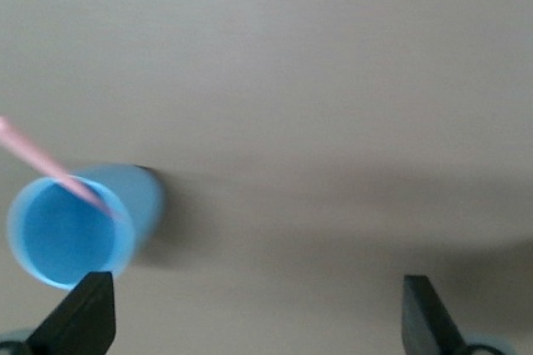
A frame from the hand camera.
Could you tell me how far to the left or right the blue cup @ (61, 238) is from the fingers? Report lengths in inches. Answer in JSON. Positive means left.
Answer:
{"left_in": 6.6}
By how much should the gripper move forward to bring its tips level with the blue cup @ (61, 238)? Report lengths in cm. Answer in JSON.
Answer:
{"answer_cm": 20.9}
